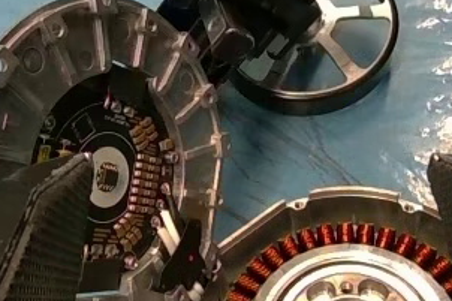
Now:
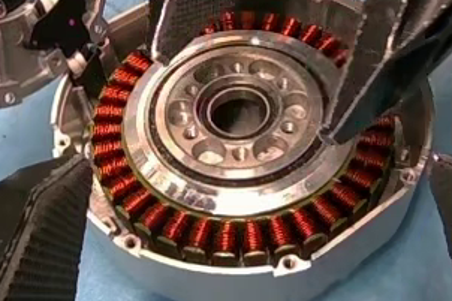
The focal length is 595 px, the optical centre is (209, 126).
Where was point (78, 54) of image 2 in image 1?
[196, 284]
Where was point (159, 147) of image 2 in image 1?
out of view
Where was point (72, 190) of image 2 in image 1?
on the gripper
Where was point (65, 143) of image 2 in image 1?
out of view
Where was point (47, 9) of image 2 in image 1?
[170, 252]
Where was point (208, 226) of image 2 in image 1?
out of view
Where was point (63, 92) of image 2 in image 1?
out of view
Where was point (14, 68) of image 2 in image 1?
out of view
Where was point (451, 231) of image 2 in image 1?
on the gripper
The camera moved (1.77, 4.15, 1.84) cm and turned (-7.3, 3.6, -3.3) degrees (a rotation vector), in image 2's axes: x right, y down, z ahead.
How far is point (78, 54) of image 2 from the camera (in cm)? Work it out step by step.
Match in image 1: (196, 284)
Lens distortion: small
Without the rotation = (196, 284) rotated by (7.3, -3.6, 3.3) degrees = (153, 203)
Shift in y = 203 - 54 = 149 px
Pixels from centre = 203 - 126 = 77 px
Depth = (focal length * move down - pixels from centre * move ahead) / shift = (595 * 4.15 - 77 * 1.84) / 149 = (2469.25 - 141.68) / 149 = 2327.57 / 149 = 15.6 cm
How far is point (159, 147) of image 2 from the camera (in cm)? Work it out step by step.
Match in image 1: out of view, so can't triangulate
Depth ~ 14.4 cm
